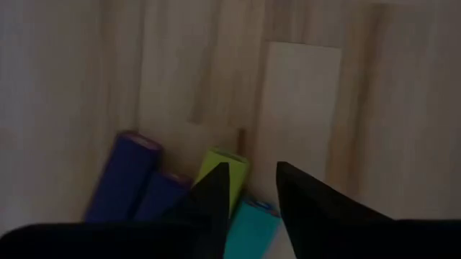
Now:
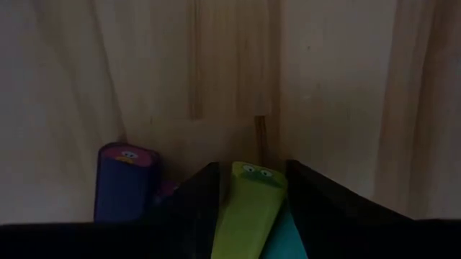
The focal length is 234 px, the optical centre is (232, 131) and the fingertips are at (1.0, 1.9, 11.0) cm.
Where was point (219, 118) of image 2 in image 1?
[212, 125]
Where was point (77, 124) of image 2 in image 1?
[103, 112]
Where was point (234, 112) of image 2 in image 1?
[224, 123]
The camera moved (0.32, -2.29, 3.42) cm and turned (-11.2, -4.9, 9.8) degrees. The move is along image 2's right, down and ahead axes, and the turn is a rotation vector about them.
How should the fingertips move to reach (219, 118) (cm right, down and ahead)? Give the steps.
In image 1: (212, 125)
Lens distortion: small
Without the rotation = (212, 125) rotated by (11.2, 4.9, -9.8) degrees = (227, 81)
Disparity in y = 81 - 118 = -37 px
Pixels from centre = 81 - 131 = -50 px
Depth = (focal length * move down - pixels from centre * move ahead) / disparity = (234 * (-2.29) - (-50) * 3.42) / (-37) = (-535.86 - (-171)) / (-37) = -364.86 / (-37) = 9.9 cm
Right of the camera = (x - centre x) * depth / focal length = (219 - 232) * 9.9 / 234 = -0.6 cm
Down from the camera = (y - centre y) * depth / focal length = (118 - 131) * 9.9 / 234 = -0.6 cm
From the fingertips = (right, down, depth) - fingertips = (-0.6, -0.6, 9.9) - (1.0, 1.9, 11.0) = (-1.6, -2.5, -1.1) cm
Would closing now pinch that exact spot? no
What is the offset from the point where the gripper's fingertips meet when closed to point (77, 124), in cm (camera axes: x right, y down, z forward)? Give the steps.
In image 1: (103, 112)
Lens distortion: small
Without the rotation = (103, 112) rotated by (11.2, 4.9, -9.8) degrees = (120, 87)
Disparity in x = 120 - 77 = 43 px
Pixels from centre = 120 - 232 = -112 px
Depth = (focal length * move right - pixels from centre * move ahead) / disparity = (234 * 0.32 - (-112) * 3.42) / 43 = (74.88 - (-383.04)) / 43 = 457.92 / 43 = 10.6 cm
Right of the camera = (x - centre x) * depth / focal length = (77 - 232) * 10.6 / 234 = -7.0 cm
Down from the camera = (y - centre y) * depth / focal length = (124 - 131) * 10.6 / 234 = -0.3 cm
From the fingertips = (right, down, depth) - fingertips = (-7.0, -0.3, 10.6) - (1.0, 1.9, 11.0) = (-8.0, -2.2, -0.4) cm
Would closing now pinch that exact spot? no
